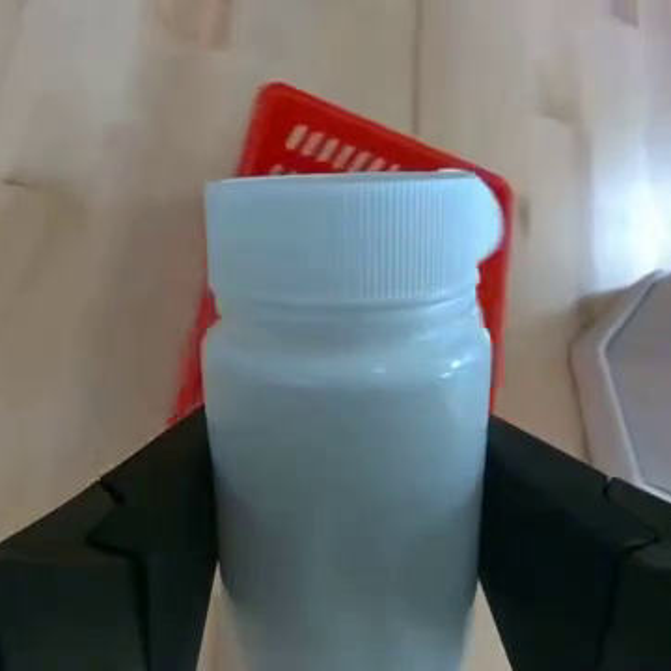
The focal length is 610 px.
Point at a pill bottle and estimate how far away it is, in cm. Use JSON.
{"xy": [347, 399], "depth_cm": 7.2}
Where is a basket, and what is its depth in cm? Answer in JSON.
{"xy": [343, 131], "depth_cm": 23.0}
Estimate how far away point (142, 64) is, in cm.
26.9
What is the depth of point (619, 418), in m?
0.286
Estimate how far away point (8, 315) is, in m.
0.226
